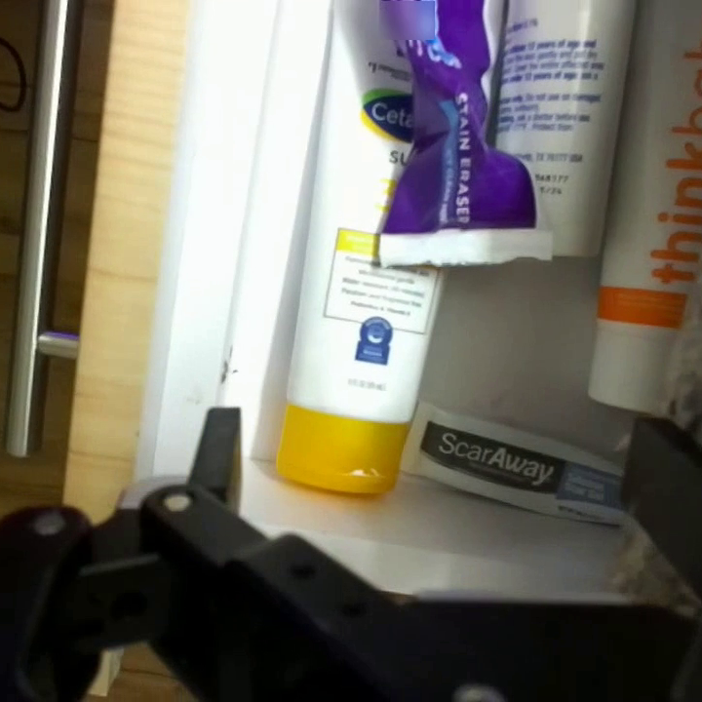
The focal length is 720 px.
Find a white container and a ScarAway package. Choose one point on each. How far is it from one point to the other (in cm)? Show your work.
White container: pixel (568, 35), depth ≈ 19.7 cm
ScarAway package: pixel (503, 464), depth ≈ 25.5 cm
Difference across the image ≈ 12.7 cm
Depth difference = 25.5 - 19.7 = 5.8 cm
Straight-line distance = √(difference across the image² + depth difference²) = √(12.7² + 5.8²) = 14.0 cm
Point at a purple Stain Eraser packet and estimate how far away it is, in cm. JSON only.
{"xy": [464, 217], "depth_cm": 20.5}
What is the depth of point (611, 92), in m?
0.20
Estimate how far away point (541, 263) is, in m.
0.24
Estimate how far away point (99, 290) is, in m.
0.17
